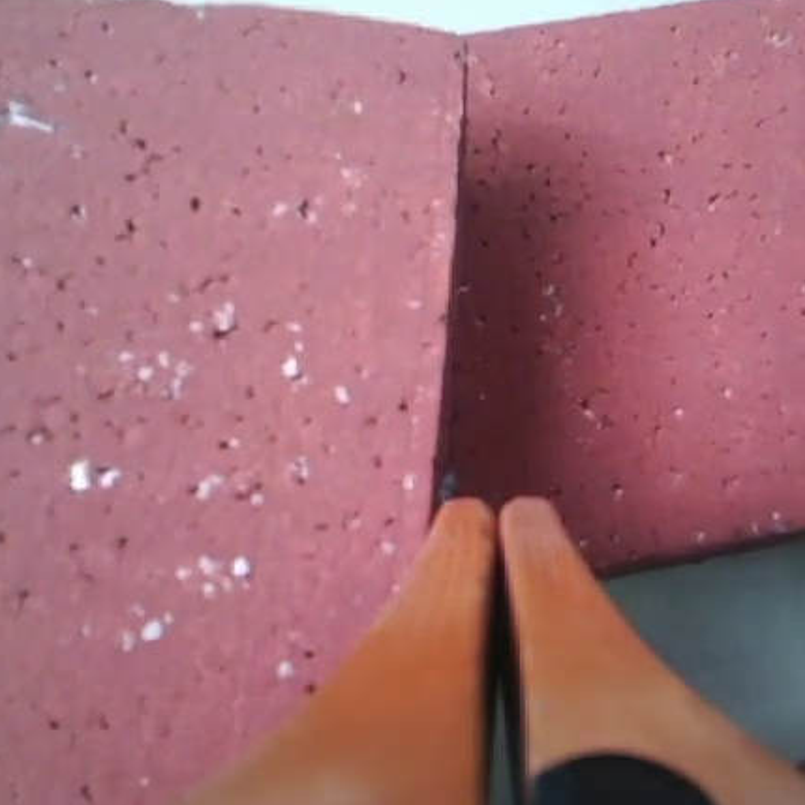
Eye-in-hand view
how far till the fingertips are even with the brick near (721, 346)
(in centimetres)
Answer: 7.1 cm or so.
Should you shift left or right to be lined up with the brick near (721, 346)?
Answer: Going by the photo, right.
